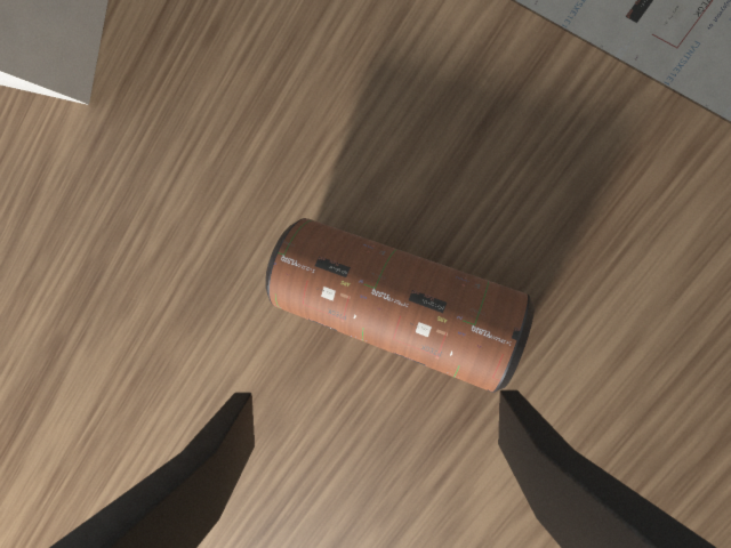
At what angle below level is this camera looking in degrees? 76
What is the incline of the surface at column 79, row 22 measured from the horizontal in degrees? 90
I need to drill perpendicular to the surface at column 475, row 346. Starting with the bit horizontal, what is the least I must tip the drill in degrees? 83
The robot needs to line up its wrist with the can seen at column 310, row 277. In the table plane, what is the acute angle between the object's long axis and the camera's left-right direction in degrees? 19
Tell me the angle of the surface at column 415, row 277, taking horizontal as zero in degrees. 41
